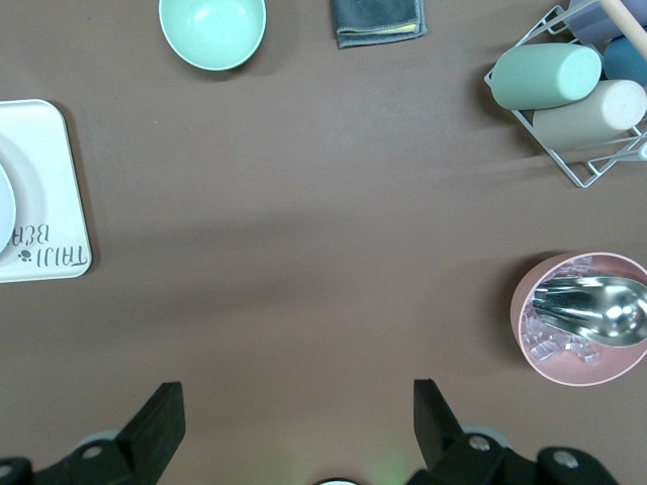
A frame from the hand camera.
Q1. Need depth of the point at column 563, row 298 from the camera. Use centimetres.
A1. 55.5 centimetres

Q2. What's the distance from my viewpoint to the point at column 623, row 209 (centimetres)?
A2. 58.0 centimetres

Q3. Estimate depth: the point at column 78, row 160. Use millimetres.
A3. 579 millimetres

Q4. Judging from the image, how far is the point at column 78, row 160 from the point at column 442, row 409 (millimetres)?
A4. 635 millimetres

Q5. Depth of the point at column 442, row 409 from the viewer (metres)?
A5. 0.124 metres

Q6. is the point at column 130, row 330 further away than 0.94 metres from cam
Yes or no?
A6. no

